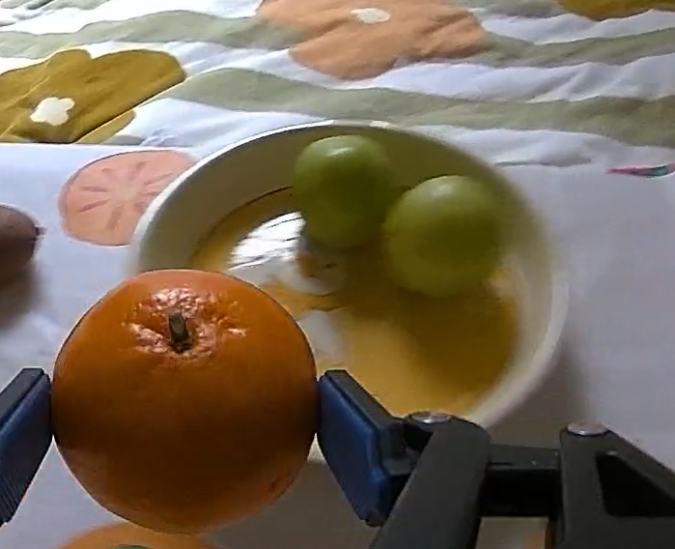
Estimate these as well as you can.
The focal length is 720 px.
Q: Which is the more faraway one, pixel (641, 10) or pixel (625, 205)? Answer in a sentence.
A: Between pixel (641, 10) and pixel (625, 205), the object deeper in the scene is pixel (641, 10).
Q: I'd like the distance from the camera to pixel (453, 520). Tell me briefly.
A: The camera is separated from pixel (453, 520) by 7.6 cm.
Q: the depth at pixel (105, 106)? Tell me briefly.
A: The scene depth at pixel (105, 106) is 77.2 cm.
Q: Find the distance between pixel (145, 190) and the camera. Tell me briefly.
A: The depth of pixel (145, 190) is 40.5 cm.
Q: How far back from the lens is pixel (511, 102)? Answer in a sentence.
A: In this image, the depth of pixel (511, 102) is roughly 77.7 cm.
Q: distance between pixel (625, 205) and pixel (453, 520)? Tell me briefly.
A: Straight-line distance, pixel (625, 205) to pixel (453, 520): 36.3 cm.
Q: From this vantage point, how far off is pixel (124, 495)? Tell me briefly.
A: The depth of pixel (124, 495) is 12.1 cm.
